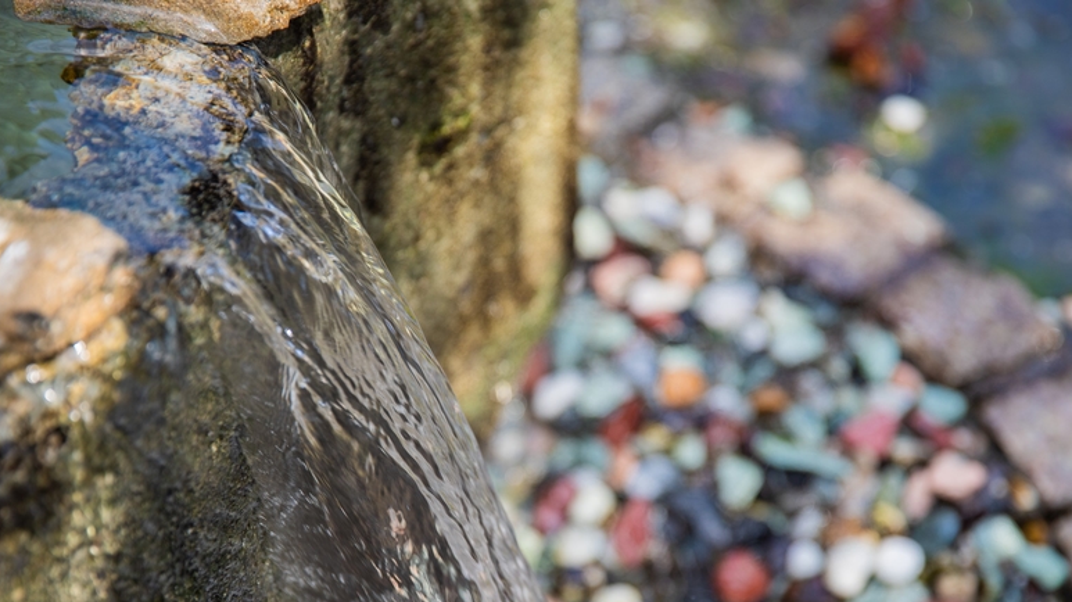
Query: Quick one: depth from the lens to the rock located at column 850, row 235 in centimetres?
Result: Around 84.8 cm.
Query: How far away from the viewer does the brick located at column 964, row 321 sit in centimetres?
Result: Depth: 81.5 cm.
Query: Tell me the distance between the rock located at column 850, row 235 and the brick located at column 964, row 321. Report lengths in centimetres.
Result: It comes to 8.2 cm.
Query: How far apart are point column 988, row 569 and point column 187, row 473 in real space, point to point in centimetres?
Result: I'd say 42.2 cm.
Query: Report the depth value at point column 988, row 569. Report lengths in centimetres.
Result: Estimated at 74.5 cm.
